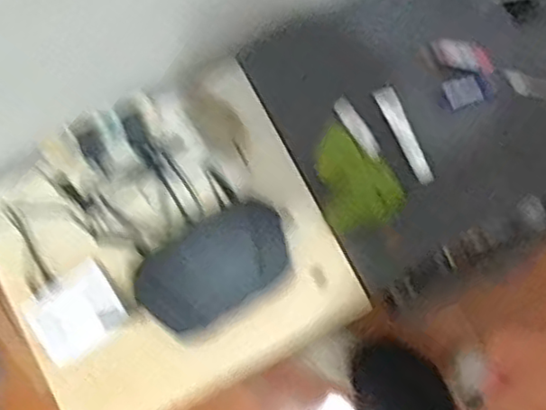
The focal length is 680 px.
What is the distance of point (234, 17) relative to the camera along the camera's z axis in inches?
40.91

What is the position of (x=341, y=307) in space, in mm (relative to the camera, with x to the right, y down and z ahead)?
(98, 147, 973)

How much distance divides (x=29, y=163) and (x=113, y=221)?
14.9 cm

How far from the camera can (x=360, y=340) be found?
1.245 meters

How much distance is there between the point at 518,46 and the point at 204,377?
2.172 ft

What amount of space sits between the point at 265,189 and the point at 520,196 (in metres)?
0.407

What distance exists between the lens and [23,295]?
975 millimetres

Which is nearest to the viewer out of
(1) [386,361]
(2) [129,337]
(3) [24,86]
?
(2) [129,337]

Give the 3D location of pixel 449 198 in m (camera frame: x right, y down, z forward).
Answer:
(0.276, -0.011, 1.053)

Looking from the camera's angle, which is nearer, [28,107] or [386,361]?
[28,107]

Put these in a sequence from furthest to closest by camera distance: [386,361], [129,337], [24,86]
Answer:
[386,361]
[24,86]
[129,337]

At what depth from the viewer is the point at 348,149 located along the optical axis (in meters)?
0.936

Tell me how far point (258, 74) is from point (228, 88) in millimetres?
57

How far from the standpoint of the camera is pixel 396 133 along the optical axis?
38.13 inches

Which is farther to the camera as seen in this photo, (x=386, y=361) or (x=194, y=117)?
(x=386, y=361)

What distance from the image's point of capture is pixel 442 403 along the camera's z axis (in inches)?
46.59

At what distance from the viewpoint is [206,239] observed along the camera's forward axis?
3.192 ft

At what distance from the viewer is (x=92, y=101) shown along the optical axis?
1.058 meters

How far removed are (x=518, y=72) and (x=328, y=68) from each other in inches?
10.97

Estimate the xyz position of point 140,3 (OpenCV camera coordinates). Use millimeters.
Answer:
(-199, -303, 1037)

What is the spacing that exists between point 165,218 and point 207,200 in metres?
0.064

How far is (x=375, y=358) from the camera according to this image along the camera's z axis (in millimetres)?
1247
